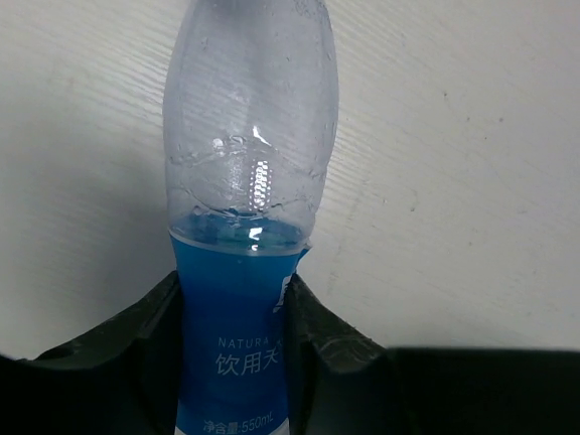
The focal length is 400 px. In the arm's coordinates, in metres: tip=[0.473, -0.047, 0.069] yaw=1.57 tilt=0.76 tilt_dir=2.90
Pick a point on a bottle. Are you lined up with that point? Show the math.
Bottle: pixel (252, 92)
Spot straight below the gripper: (235, 281)
Error right in the image ≈ 0.013 m
Error up in the image ≈ 0.075 m
Image right, in the arm's axes = (cos(yaw), sin(yaw)) = (cos(1.57), sin(1.57)) = (0.001, 1.000)
Image up, in the arm's axes = (-sin(yaw), cos(yaw)) = (-1.000, 0.001)
Move = error right * image right + error up * image up = 0.013 * (0.001, 1.000) + 0.075 * (-1.000, 0.001) = (-0.075, 0.013) m
New position = tip + move = (0.473, -0.047) + (-0.075, 0.013) = (0.398, -0.034) m
Distance to move = sqrt((-0.075)^2 + 0.013^2) = 0.076 m
Lined up (within 0.02 m)? 0.076 >= 0.02, so no
